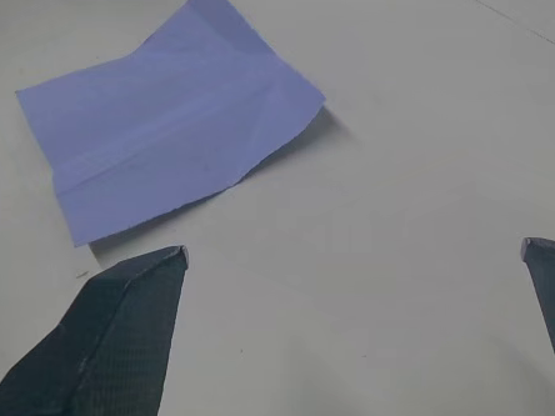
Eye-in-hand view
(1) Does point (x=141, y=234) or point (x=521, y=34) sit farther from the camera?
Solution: point (x=521, y=34)
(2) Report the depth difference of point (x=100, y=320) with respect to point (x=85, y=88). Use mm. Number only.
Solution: -207
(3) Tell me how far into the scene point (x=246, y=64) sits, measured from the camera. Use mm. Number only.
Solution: 270
